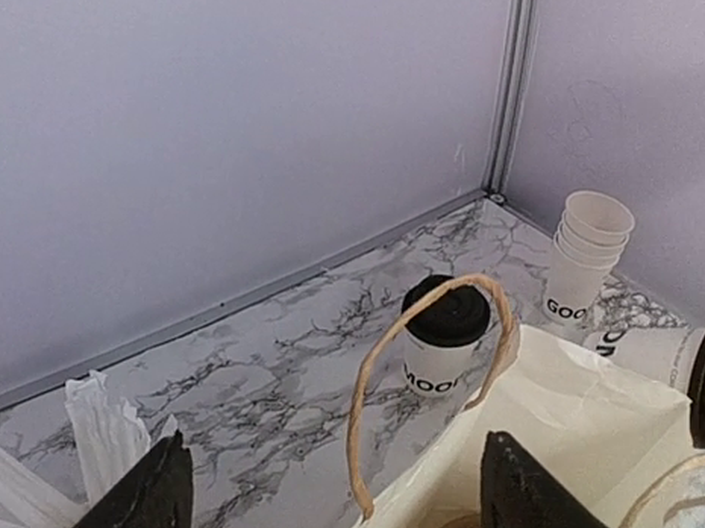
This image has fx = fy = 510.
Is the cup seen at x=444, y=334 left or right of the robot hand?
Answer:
Should be right.
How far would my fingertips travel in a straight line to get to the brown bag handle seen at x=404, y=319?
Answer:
38.9 centimeters, roughly.
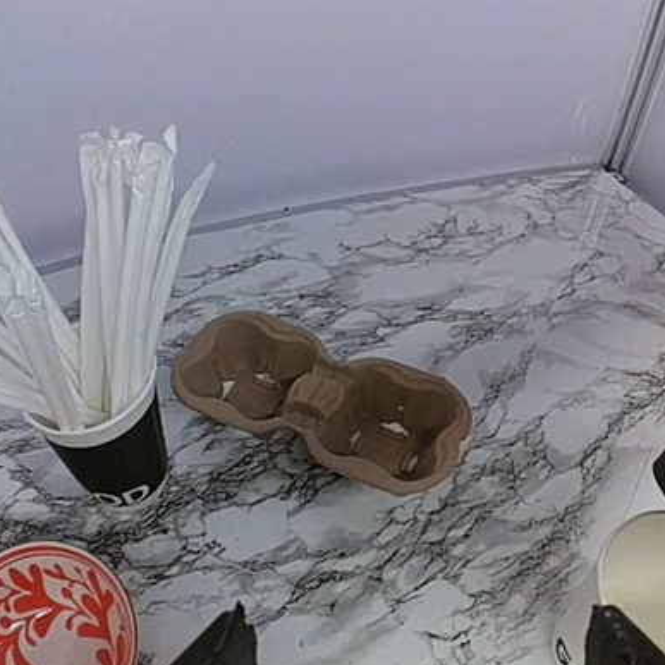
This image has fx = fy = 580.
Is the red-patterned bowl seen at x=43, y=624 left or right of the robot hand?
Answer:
Should be left.
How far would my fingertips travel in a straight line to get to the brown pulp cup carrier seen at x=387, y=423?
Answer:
34.4 centimeters, roughly.
